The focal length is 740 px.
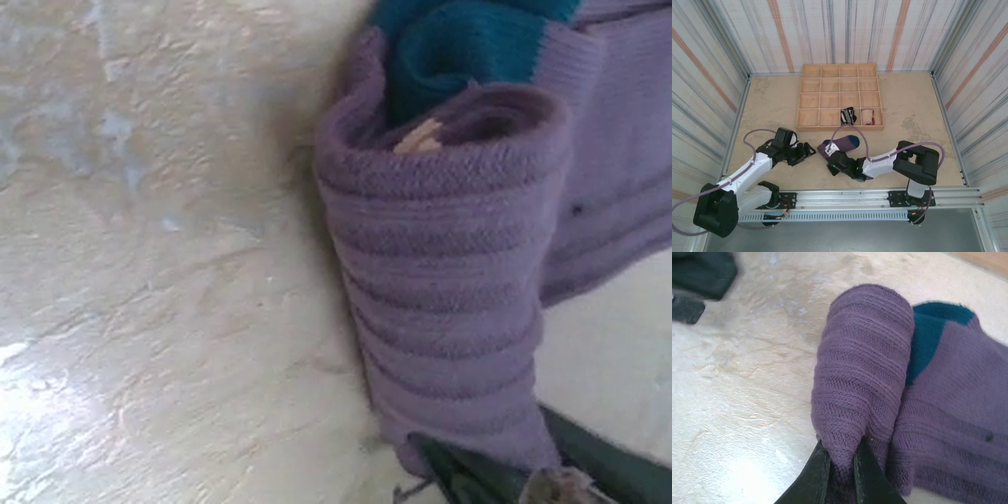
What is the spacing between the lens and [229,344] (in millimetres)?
149

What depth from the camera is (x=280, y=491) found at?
0.171 metres

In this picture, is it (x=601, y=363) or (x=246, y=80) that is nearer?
(x=246, y=80)

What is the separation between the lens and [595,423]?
0.278 metres

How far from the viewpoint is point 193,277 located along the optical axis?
0.139 metres

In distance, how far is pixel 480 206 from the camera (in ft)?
0.414

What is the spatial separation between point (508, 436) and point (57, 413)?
3.74 inches

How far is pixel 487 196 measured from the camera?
0.125 m

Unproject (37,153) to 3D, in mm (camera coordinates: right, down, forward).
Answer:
(-47, -16, 111)

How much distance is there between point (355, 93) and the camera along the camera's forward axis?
0.467 ft

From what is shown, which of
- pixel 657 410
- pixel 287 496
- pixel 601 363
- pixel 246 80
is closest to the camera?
pixel 246 80

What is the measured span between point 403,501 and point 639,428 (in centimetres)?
14.1

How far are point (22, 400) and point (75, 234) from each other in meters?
0.030

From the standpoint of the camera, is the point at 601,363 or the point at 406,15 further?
the point at 601,363

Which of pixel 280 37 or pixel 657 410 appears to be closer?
pixel 280 37

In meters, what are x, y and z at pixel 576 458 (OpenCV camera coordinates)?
(0.052, 0.045, 0.169)

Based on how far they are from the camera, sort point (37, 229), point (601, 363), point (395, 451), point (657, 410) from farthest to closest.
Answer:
point (657, 410) → point (601, 363) → point (395, 451) → point (37, 229)

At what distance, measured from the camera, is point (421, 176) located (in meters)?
0.124

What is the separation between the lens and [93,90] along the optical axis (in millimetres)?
115

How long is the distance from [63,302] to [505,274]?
0.078 meters

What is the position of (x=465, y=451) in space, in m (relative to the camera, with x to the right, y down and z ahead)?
(0.028, 0.044, 0.167)

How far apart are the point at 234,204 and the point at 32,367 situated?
4.8 centimetres

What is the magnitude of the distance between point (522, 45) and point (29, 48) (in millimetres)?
104
